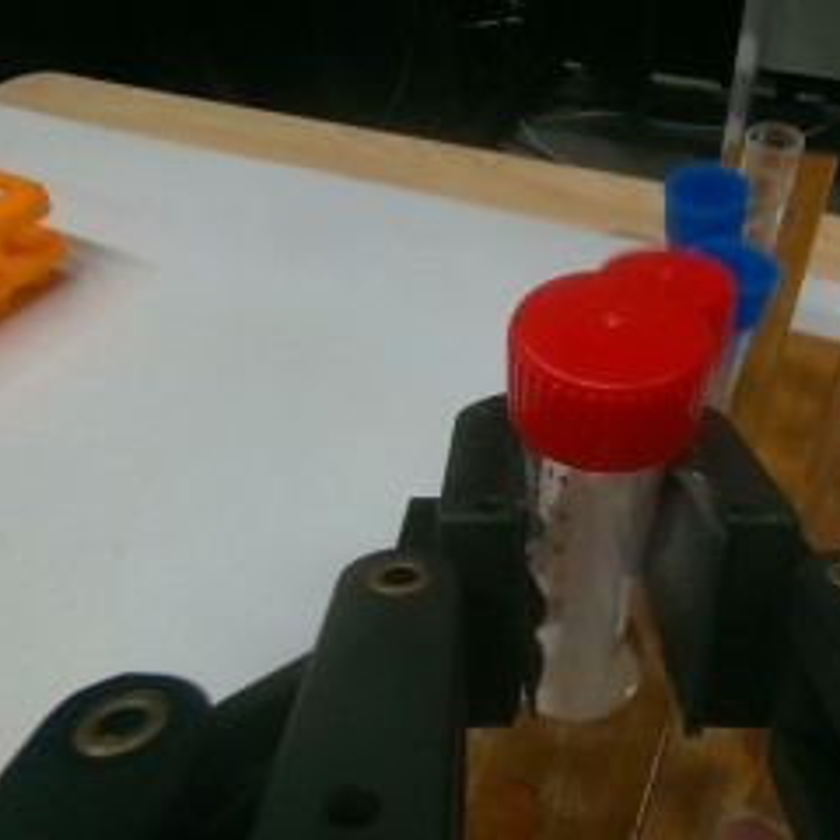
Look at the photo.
Does the red cap at 610,348 have a width larger than 0.9 cm?
Answer:
yes
